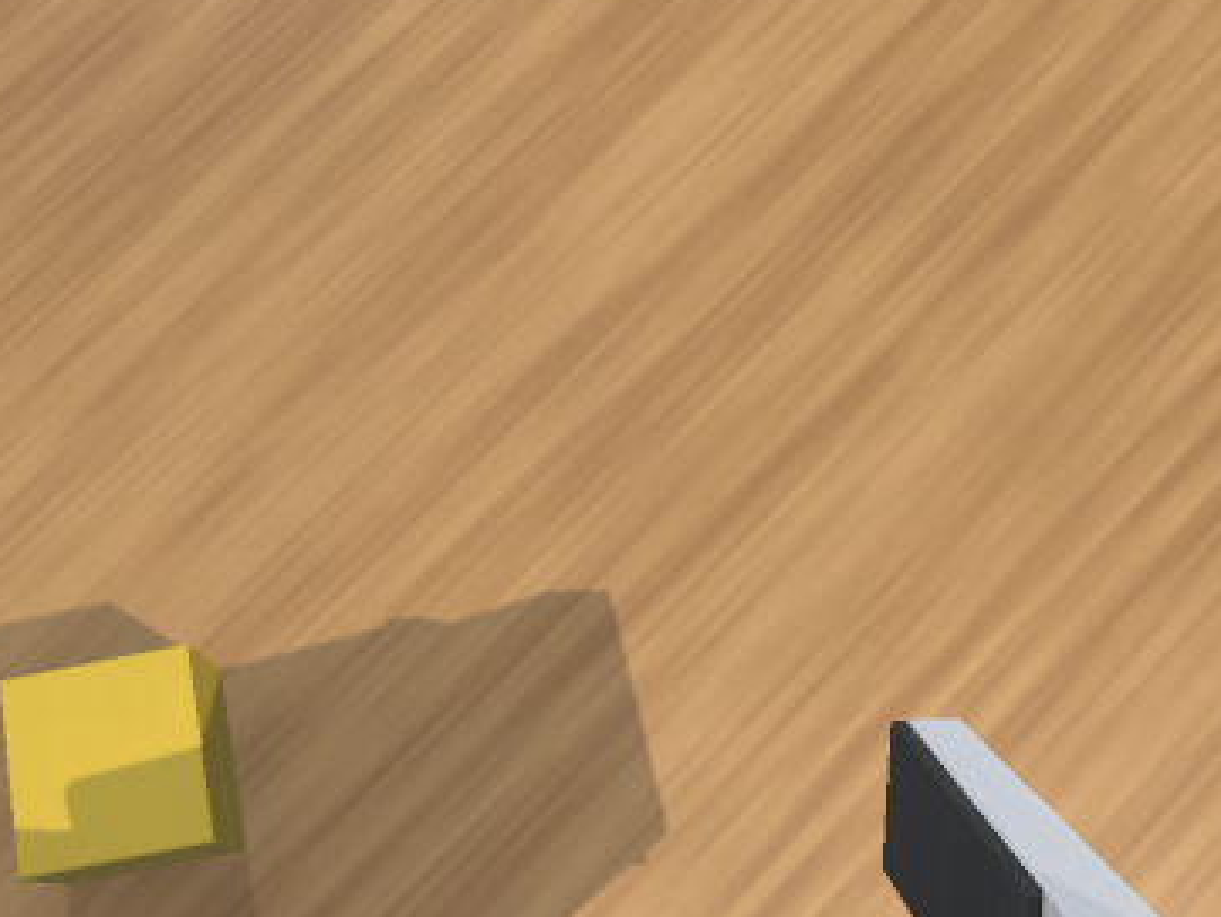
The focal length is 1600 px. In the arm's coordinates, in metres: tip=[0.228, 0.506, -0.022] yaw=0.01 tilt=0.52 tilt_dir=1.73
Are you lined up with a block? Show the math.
Block: pixel (120, 766)
Going straight down, the gripper lands at: (399, 826)
Error right in the picture ≈ -0.032 m
Error up in the picture ≈ 0.006 m
Picture right, in the arm's axes = (cos(yaw), sin(yaw)) = (cos(0.01), sin(0.01)) = (1.000, 0.010)
Picture up, in the arm's axes = (-sin(yaw), cos(yaw)) = (-0.010, 1.000)
Move = error right · picture right + error up · picture up = -0.032 · (1.000, 0.010) + 0.006 · (-0.010, 1.000) = (-0.032, 0.006) m
Goal = tip + move = (0.228, 0.506) + (-0.032, 0.006) = (0.196, 0.512) m
Length of the move = √((-0.032)² + 0.006²) = 0.033 m
Lined up (within 0.02 m)? 0.033 ≥ 0.02, so no
